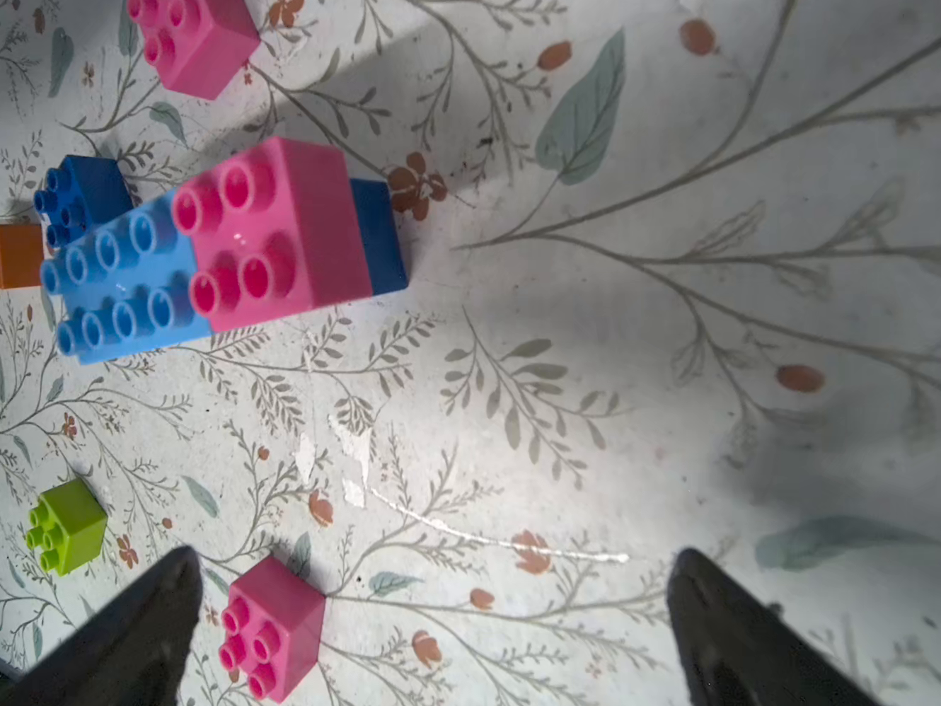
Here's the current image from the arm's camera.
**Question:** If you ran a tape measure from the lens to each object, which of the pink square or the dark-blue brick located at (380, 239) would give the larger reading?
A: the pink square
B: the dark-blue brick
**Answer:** B: the dark-blue brick

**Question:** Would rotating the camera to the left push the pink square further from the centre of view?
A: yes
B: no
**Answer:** B: no

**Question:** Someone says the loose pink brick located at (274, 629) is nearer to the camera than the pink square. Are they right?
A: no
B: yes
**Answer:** A: no

